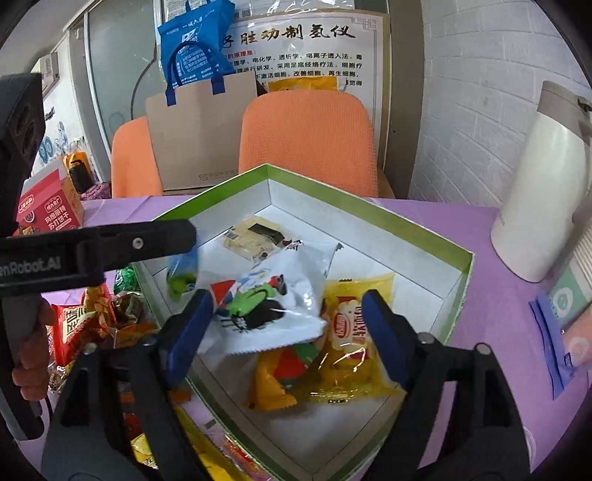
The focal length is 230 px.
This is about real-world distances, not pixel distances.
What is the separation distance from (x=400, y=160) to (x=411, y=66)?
41.5cm

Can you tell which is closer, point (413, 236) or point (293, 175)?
point (413, 236)

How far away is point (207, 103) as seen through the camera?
601 mm

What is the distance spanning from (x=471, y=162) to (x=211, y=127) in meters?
0.76

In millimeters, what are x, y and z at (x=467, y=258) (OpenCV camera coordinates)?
(154, 22, 147)

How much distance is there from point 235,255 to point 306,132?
0.40 m

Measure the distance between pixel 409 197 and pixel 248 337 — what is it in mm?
1016

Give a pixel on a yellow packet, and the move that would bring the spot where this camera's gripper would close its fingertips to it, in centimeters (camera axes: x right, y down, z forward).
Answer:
(355, 333), offset (4.5, 3.0, 0.5)

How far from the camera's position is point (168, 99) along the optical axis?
59.3 cm

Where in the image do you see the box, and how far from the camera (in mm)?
(462, 266), 154 mm

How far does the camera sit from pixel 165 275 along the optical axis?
246mm

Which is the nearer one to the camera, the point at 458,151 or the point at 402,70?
the point at 458,151

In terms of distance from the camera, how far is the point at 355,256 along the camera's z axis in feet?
0.81

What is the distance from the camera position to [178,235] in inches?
4.54

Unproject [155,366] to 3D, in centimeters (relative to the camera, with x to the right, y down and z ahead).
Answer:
(-4.4, 4.5, 5.8)

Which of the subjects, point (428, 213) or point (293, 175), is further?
point (428, 213)

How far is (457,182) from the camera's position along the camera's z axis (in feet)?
1.63

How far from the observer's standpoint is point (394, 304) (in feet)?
0.64

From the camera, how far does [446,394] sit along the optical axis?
0.12 metres

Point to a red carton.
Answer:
(48,207)

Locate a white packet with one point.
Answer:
(274, 296)
